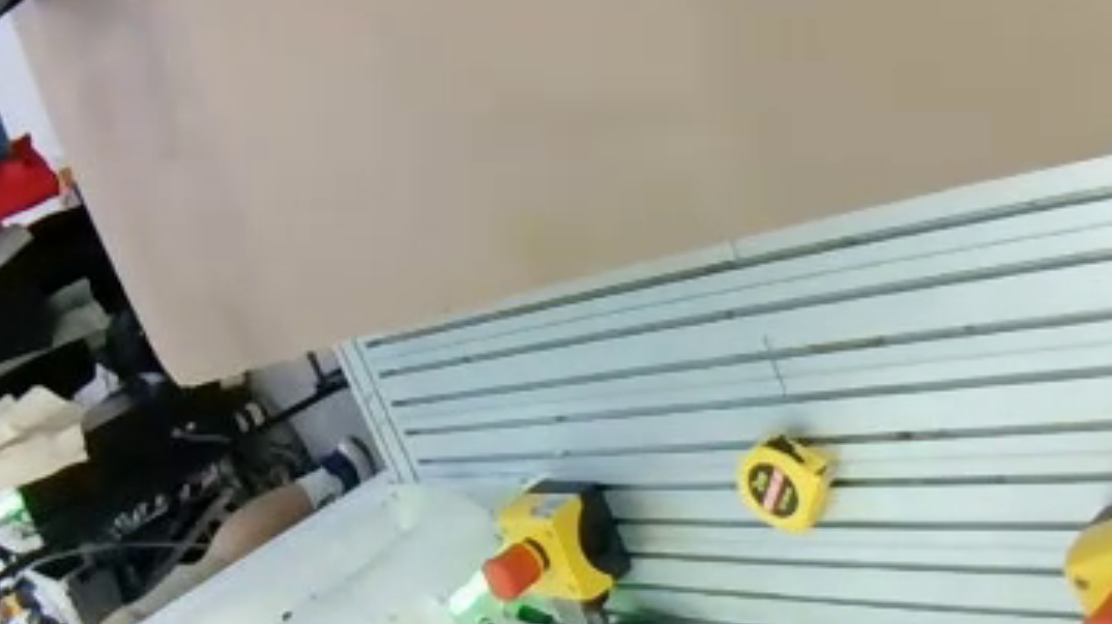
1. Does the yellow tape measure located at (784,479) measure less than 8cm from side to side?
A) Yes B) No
A) Yes
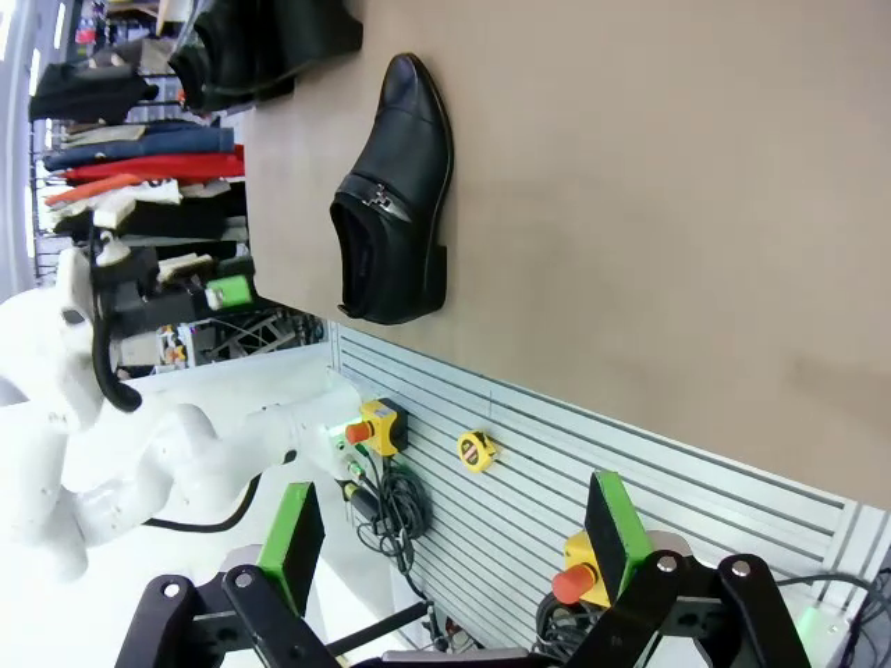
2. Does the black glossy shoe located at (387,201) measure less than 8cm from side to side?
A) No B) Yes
A) No
